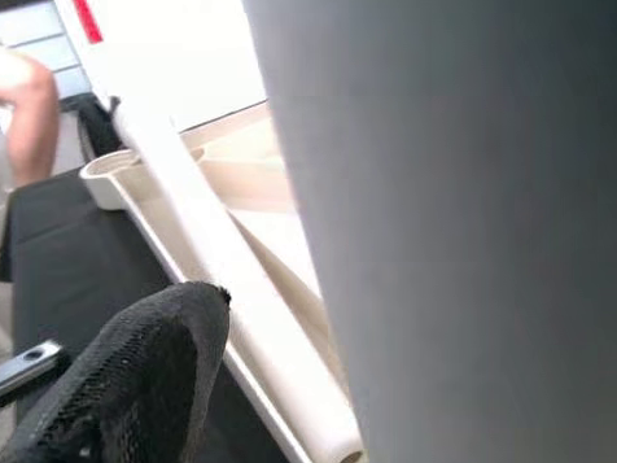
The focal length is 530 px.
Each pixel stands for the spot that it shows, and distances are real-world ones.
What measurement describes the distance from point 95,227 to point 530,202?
498 millimetres

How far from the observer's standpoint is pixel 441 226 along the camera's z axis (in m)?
0.044

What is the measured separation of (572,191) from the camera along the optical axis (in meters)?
0.037

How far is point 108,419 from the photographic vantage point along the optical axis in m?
0.063

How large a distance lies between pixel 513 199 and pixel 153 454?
0.181 feet

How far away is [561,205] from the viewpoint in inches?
1.48

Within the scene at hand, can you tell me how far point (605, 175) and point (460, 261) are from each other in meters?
0.014

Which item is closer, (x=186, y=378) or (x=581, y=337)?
(x=581, y=337)

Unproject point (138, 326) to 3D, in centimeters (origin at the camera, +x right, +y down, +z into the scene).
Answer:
(-2.4, 1.4, 7.7)

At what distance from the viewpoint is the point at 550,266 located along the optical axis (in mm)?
41

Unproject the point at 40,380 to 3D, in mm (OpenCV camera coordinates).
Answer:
(-98, 55, 198)

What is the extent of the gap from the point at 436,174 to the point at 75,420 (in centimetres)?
5.0

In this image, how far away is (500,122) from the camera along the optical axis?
37 millimetres

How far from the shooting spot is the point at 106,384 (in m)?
0.066

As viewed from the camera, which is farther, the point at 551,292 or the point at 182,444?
the point at 182,444

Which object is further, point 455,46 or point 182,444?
point 182,444

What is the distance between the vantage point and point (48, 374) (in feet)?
0.694
